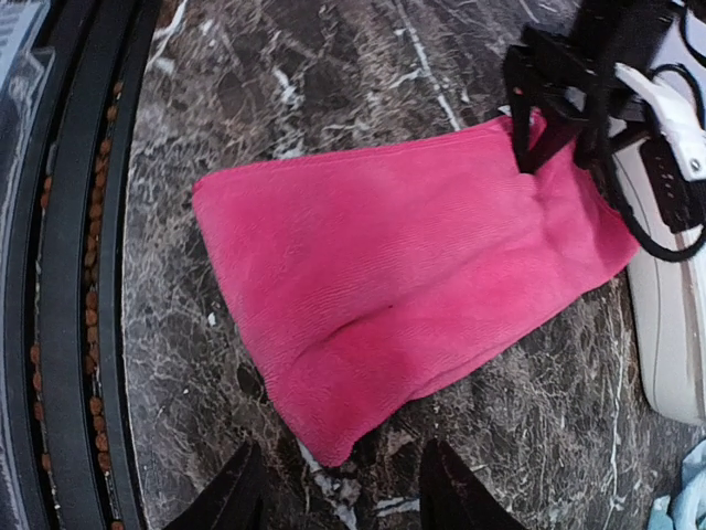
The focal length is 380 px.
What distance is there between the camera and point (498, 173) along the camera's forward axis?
0.730ft

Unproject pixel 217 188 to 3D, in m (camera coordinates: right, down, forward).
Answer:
(-0.054, -0.033, 0.155)

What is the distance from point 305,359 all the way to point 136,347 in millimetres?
74

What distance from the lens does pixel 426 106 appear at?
23.6cm

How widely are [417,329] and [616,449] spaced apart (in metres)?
0.24

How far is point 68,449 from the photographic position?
121 millimetres

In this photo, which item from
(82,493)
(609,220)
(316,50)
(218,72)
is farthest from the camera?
(609,220)

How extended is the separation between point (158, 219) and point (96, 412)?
9.3 centimetres

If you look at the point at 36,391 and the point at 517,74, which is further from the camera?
the point at 517,74

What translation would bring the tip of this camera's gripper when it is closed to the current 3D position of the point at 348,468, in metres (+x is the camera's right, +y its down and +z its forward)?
(0.002, 0.044, 0.069)

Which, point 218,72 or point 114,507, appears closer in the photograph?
point 114,507

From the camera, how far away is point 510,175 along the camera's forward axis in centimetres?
22.6

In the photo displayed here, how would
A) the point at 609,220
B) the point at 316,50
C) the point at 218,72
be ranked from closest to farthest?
the point at 218,72, the point at 316,50, the point at 609,220

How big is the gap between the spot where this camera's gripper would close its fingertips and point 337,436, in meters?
0.05

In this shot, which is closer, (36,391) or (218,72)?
(36,391)

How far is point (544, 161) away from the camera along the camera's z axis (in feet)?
0.70

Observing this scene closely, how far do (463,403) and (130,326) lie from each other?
17.3 cm

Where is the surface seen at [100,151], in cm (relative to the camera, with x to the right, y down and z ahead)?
(-12.4, -5.8, 16.1)

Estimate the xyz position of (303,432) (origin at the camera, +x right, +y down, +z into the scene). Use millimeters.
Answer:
(-15, 65, 137)

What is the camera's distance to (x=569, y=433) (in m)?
0.22

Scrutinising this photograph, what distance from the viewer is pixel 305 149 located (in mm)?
195

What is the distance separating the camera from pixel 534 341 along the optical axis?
221 millimetres

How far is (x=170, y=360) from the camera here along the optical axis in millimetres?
148

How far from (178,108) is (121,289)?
9.8cm

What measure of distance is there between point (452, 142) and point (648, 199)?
196mm

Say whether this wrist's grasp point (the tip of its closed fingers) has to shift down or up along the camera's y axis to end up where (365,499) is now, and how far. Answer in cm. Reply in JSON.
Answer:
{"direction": "down", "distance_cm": 6.3}

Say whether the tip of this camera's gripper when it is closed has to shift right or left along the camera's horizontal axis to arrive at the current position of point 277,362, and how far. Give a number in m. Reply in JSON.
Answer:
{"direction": "left", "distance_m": 0.025}
